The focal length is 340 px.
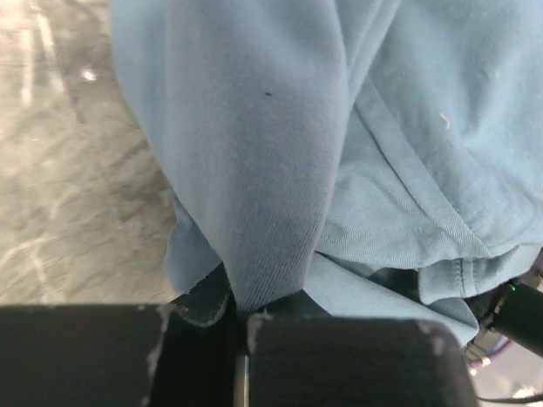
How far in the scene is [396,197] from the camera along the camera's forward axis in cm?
14.3

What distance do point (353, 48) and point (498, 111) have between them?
7.3cm

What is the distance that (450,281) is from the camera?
179mm

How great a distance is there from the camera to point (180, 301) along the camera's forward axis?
80mm

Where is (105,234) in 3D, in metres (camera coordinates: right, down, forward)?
(-0.070, 0.013, 0.144)

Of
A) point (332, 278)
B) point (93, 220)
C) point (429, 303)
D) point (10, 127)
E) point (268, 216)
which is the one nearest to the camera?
point (268, 216)

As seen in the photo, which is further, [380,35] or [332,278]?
[332,278]

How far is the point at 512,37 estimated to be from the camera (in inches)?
5.30

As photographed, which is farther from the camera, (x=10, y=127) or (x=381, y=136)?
(x=381, y=136)

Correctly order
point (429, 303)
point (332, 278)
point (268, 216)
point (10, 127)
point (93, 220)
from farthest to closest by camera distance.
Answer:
point (429, 303), point (332, 278), point (93, 220), point (10, 127), point (268, 216)

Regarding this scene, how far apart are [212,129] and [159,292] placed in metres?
0.102

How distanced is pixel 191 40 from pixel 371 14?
0.064 m

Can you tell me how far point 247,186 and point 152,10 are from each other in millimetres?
78

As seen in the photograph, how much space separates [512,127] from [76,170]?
0.599ft

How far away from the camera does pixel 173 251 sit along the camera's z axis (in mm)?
149

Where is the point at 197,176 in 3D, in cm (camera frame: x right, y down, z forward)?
(-2.3, -0.8, 10.5)

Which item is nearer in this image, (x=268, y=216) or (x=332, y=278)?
(x=268, y=216)

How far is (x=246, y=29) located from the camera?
9.5cm

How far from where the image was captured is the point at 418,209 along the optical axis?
0.144 meters

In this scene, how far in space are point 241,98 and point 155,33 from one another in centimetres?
5.4

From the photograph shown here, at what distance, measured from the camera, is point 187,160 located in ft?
0.355

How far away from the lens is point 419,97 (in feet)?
0.442

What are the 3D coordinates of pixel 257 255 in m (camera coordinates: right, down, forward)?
(-0.004, 0.014, 0.089)
